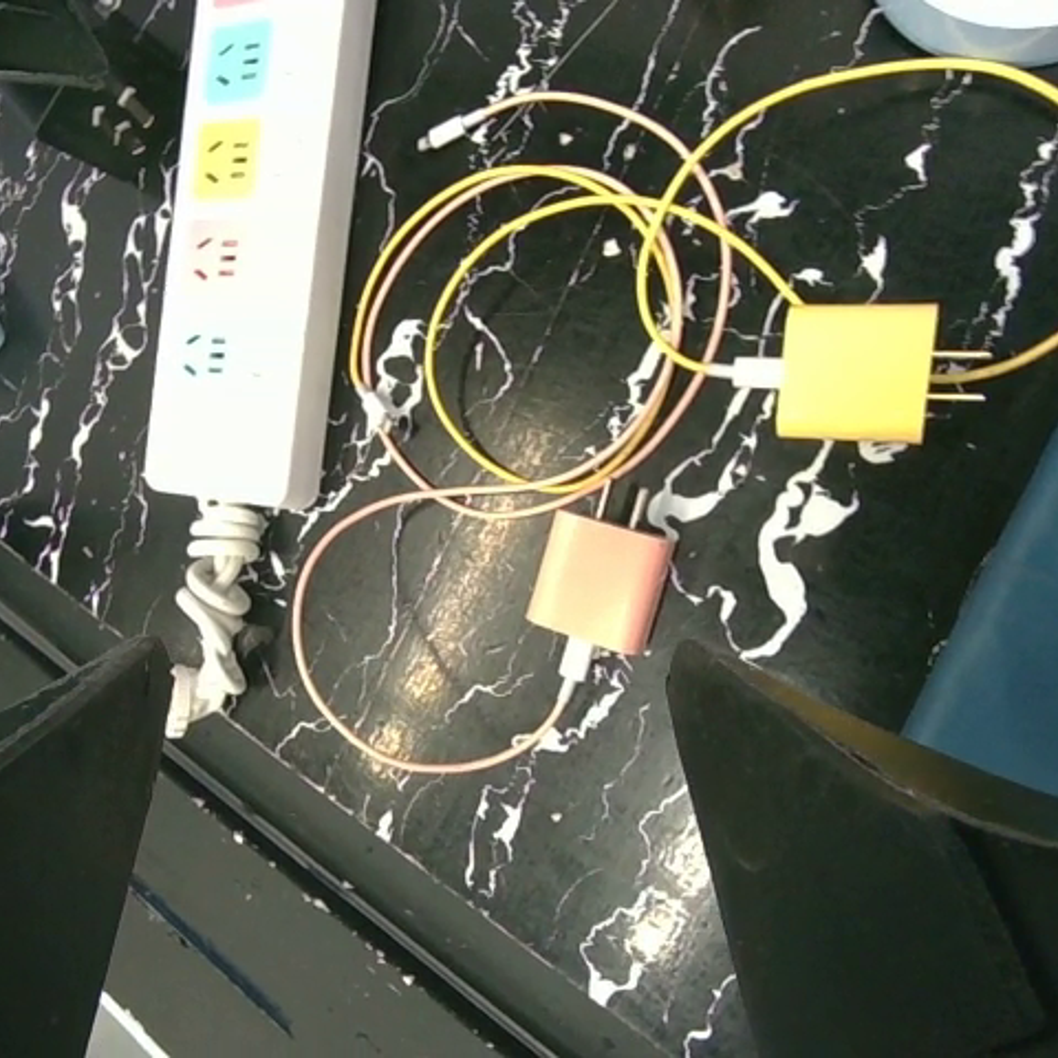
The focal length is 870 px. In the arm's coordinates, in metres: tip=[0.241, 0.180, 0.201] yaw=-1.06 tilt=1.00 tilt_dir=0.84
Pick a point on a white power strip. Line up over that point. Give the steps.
White power strip: at (278, 71)
Where the gripper would land: (636, 615)
Offset right in the picture ~ -0.141 m
Offset up in the picture ~ 0.225 m
Picture right, in the arm's axes = (cos(yaw), sin(yaw)) = (cos(-1.06), sin(-1.06)) = (0.489, -0.872)
Picture up, in the arm's axes = (-sin(yaw), cos(yaw)) = (0.872, 0.489)
Move = offset right * picture right + offset up * picture up = -0.141 * (0.489, -0.872) + 0.225 * (0.872, 0.489) = (0.127, 0.233) m
Goal = tip + move = (0.241, 0.180) + (0.127, 0.233) = (0.368, 0.413) m
Distance to move = sqrt(0.127**2 + 0.233**2) = 0.265 m
Already lined up (within 0.02 m)? 0.265 >= 0.02, so no
